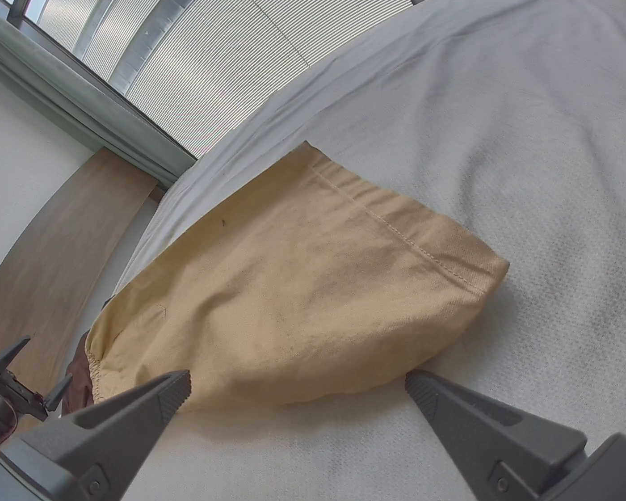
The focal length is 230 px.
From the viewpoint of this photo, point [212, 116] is 1.08 metres away.
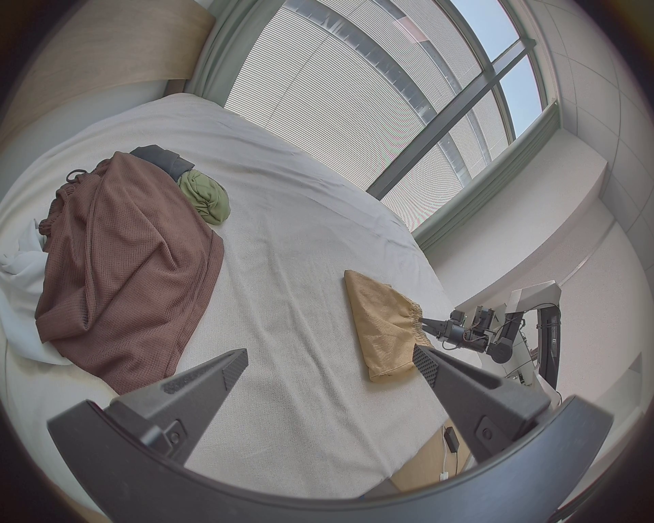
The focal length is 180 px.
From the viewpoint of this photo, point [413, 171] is 1.35 metres away.
